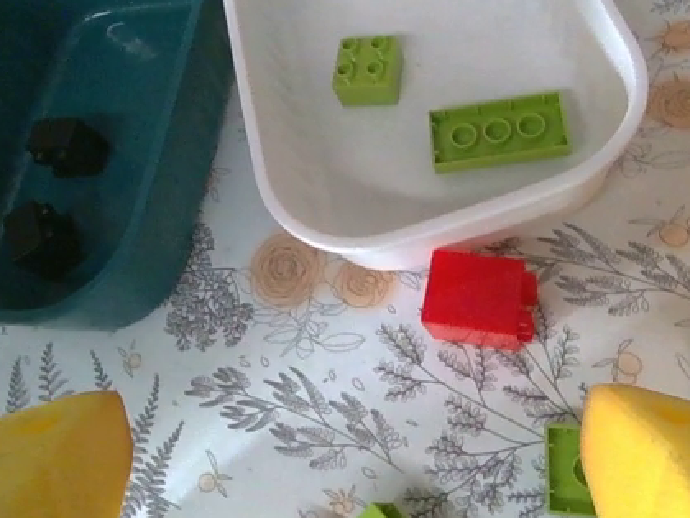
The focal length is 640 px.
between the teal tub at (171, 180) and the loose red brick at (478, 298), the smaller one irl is the loose red brick.
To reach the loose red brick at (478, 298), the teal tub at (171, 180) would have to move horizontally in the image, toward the right.
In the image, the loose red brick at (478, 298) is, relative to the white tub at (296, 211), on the right.
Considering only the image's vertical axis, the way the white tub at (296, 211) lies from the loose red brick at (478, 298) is up.
